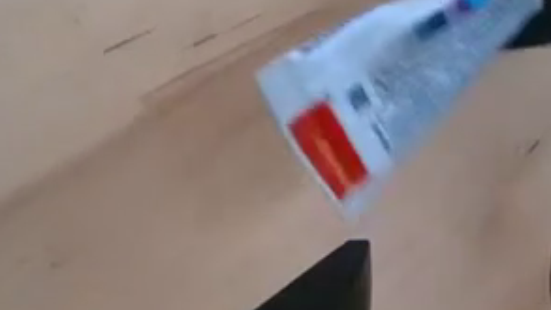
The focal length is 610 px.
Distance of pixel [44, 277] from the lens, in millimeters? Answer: Approx. 177 mm
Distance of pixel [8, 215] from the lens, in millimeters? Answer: Approx. 177 mm
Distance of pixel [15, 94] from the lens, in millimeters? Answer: Approx. 182 mm
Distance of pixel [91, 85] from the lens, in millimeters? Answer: Approx. 187 mm
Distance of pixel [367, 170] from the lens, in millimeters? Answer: Approx. 130 mm
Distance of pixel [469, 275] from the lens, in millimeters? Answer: Approx. 210 mm
